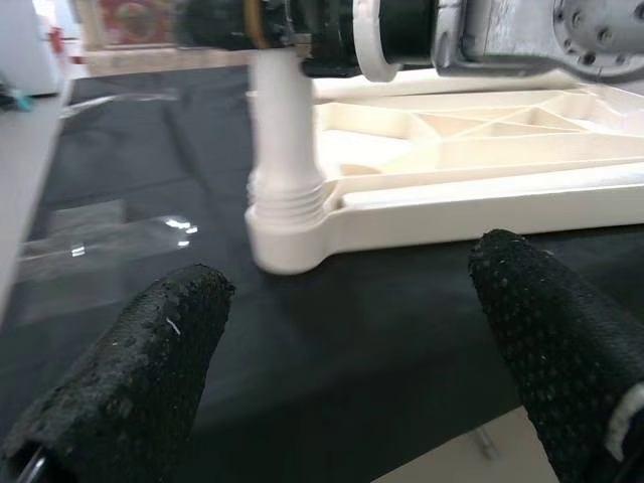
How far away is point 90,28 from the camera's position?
3.362ft

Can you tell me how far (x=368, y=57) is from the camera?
0.192 m

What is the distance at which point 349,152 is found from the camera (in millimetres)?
412

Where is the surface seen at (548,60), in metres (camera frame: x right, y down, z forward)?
(0.094, -0.074, 0.171)

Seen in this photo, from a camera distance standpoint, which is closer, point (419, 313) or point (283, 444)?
point (283, 444)

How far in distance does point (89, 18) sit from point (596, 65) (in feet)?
3.859

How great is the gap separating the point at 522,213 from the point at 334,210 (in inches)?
5.31

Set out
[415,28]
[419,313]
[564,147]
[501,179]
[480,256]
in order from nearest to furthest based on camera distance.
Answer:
[480,256] < [415,28] < [419,313] < [501,179] < [564,147]

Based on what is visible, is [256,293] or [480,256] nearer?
[480,256]

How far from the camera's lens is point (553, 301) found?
0.236 ft

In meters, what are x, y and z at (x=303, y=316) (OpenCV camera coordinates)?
(-0.010, 0.044, 0.247)

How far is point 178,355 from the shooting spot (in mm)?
72

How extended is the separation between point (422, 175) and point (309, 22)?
0.145 metres

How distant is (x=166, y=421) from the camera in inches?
2.66

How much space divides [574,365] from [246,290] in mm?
220

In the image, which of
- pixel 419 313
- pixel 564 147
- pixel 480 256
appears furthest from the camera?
pixel 564 147

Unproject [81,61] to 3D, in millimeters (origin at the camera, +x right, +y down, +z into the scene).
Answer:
(-581, -435, 1017)

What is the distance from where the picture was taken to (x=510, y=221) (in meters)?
0.298

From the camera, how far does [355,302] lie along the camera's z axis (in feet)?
0.844

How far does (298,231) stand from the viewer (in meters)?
0.258

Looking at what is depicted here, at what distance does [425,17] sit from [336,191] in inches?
5.16

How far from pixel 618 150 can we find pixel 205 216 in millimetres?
371

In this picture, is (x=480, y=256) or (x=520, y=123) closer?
(x=480, y=256)
